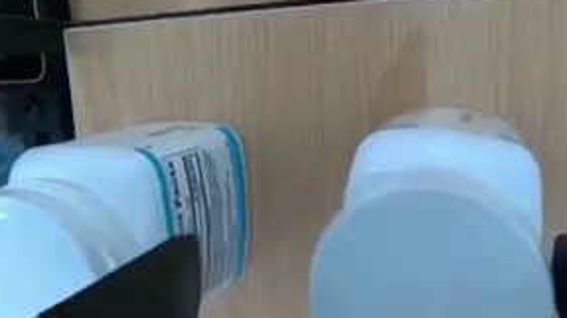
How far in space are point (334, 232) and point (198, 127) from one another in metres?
0.094

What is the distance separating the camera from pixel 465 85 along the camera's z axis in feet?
0.569

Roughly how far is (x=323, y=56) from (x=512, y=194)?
3.34 inches

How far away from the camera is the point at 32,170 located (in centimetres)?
14.0

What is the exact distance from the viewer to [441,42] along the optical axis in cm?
17.4

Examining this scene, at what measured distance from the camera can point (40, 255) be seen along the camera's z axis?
119 mm

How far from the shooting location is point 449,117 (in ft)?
0.525

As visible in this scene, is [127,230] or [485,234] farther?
[127,230]

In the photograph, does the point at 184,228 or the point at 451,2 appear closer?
the point at 184,228

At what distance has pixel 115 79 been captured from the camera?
0.204m

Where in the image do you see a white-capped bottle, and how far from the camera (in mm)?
(433, 291), 98 mm

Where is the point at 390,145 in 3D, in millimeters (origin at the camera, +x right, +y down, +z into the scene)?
(21, -3, 121)

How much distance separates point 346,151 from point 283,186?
0.022m

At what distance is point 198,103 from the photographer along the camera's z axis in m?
0.197

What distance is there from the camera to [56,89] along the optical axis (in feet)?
0.825

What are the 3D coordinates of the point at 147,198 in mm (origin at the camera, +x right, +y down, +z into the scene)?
(-29, 8, 140)

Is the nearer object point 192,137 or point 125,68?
point 192,137
